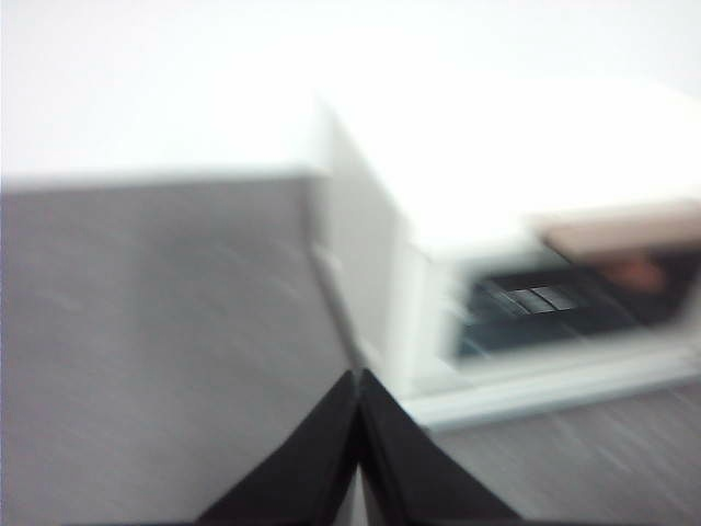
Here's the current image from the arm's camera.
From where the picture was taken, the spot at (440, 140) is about 370 mm away.
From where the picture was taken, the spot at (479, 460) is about 390 mm away.
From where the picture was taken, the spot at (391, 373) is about 352 mm away.
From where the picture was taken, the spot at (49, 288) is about 519 mm away.
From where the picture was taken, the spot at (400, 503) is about 68 mm away.
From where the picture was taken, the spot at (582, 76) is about 782 mm away.
